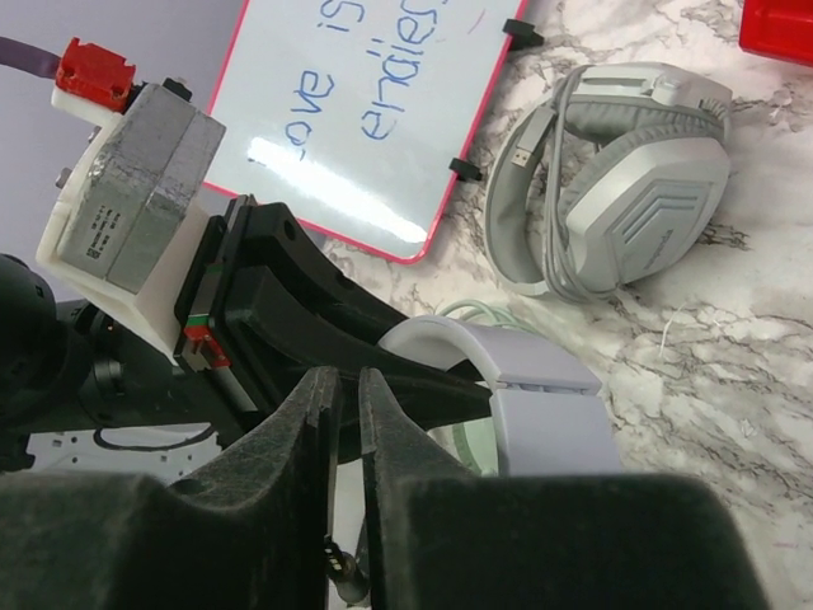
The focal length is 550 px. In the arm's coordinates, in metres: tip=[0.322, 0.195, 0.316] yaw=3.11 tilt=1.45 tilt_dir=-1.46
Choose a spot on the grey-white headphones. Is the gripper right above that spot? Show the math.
Grey-white headphones: pixel (631, 210)
Going straight down, the gripper lands at: (769, 500)
Gap right in the picture: about 0.006 m (as if seen from straight overhead; perspective puts the point's pixel left of the landing spot)
Gap up in the picture: about 0.162 m
Picture right, in the arm's axes = (cos(yaw), sin(yaw)) = (cos(3.11), sin(3.11)) = (-1.000, 0.032)
Picture up, in the arm's axes = (-sin(yaw), cos(yaw)) = (-0.032, -1.000)
Move = gap right * picture right + gap up * picture up = 0.006 * (-1.000, 0.032) + 0.162 * (-0.032, -1.000) = (-0.011, -0.162) m
Goal = tip + move = (0.322, 0.195) + (-0.011, -0.162) = (0.311, 0.033) m
Length of the move = sqrt((-0.011)^2 + (-0.162)^2) = 0.162 m
Lined up (within 0.02 m)? 0.162 >= 0.02, so no
